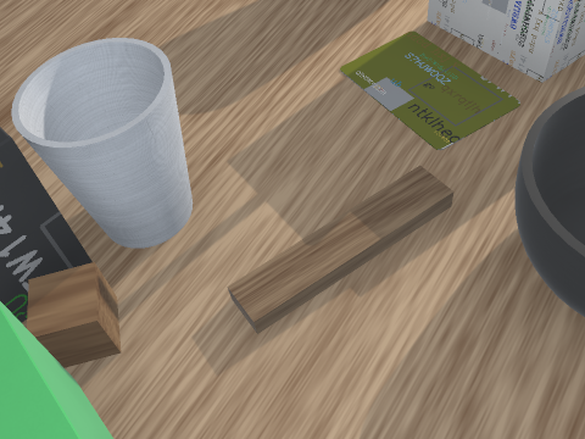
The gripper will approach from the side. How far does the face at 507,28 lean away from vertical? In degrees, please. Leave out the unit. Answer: 0
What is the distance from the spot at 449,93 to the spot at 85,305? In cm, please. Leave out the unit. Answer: 21.7
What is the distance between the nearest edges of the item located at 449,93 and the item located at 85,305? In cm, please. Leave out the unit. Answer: 17.0
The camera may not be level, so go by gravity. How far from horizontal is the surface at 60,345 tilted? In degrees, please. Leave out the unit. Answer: 90
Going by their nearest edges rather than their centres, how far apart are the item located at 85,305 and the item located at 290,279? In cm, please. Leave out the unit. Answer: 5.2
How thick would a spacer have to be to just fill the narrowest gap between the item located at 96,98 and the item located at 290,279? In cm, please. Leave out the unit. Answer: 4.7
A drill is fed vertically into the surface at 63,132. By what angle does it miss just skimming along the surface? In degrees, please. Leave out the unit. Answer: 8
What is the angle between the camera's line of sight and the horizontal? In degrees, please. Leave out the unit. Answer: 52
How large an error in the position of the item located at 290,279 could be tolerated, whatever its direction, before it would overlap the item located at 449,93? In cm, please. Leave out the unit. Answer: 2.2
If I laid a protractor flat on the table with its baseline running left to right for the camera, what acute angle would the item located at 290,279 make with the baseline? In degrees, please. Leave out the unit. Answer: 35
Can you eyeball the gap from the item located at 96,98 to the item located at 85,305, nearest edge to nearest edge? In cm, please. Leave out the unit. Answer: 2.4
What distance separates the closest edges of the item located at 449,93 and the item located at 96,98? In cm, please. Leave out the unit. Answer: 11.3
